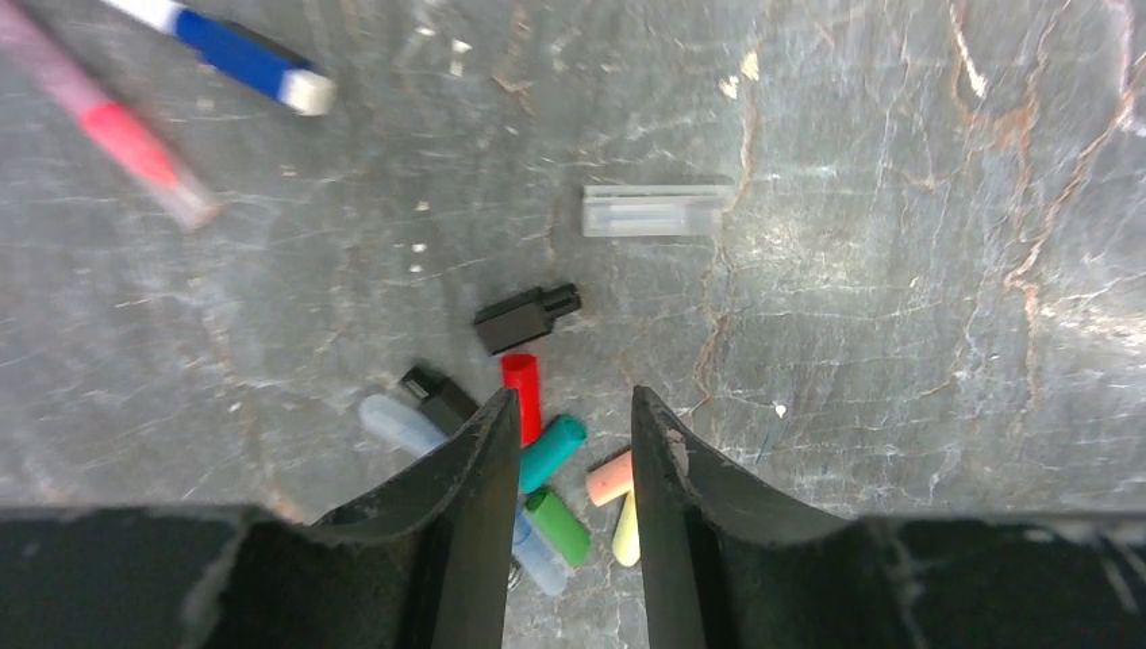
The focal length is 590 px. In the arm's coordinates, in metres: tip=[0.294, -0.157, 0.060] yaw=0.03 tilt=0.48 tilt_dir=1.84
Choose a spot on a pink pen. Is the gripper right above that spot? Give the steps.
Pink pen: at (106, 121)
Where the gripper would land: (592, 324)
Error right in the image ≈ -0.138 m
Error up in the image ≈ 0.064 m
Image right, in the arm's axes = (cos(yaw), sin(yaw)) = (cos(0.03), sin(0.03)) = (1.000, 0.030)
Image up, in the arm's axes = (-sin(yaw), cos(yaw)) = (-0.030, 1.000)
Move = error right × image right + error up × image up = -0.138 × (1.000, 0.030) + 0.064 × (-0.030, 1.000) = (-0.140, 0.060) m
Goal = tip + move = (0.294, -0.157) + (-0.140, 0.060) = (0.154, -0.097) m
Length of the move = √((-0.140)² + 0.060²) = 0.152 m
Lined up (within 0.02 m)? 0.152 ≥ 0.02, so no
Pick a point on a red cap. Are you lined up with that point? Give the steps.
Red cap: at (519, 364)
Where the gripper would land: (592, 324)
Error right in the image ≈ -0.023 m
Error up in the image ≈ -0.012 m
Image right, in the arm's axes = (cos(yaw), sin(yaw)) = (cos(0.03), sin(0.03)) = (1.000, 0.030)
Image up, in the arm's axes = (-sin(yaw), cos(yaw)) = (-0.030, 1.000)
Move = error right × image right + error up × image up = -0.023 × (1.000, 0.030) + (-0.012) × (-0.030, 1.000) = (-0.023, -0.013) m
Goal = tip + move = (0.294, -0.157) + (-0.023, -0.013) = (0.271, -0.170) m
Length of the move = √((-0.023)² + (-0.013)²) = 0.026 m
Lined up (within 0.02 m)? 0.026 ≥ 0.02, so no
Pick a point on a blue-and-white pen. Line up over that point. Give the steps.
Blue-and-white pen: at (249, 57)
Where the gripper would land: (592, 324)
Error right in the image ≈ -0.090 m
Error up in the image ≈ 0.081 m
Image right, in the arm's axes = (cos(yaw), sin(yaw)) = (cos(0.03), sin(0.03)) = (1.000, 0.030)
Image up, in the arm's axes = (-sin(yaw), cos(yaw)) = (-0.030, 1.000)
Move = error right × image right + error up × image up = -0.090 × (1.000, 0.030) + 0.081 × (-0.030, 1.000) = (-0.092, 0.078) m
Goal = tip + move = (0.294, -0.157) + (-0.092, 0.078) = (0.202, -0.079) m
Length of the move = √((-0.092)² + 0.078²) = 0.121 m
Lined up already (within 0.02 m)? 0.121 ≥ 0.02, so no
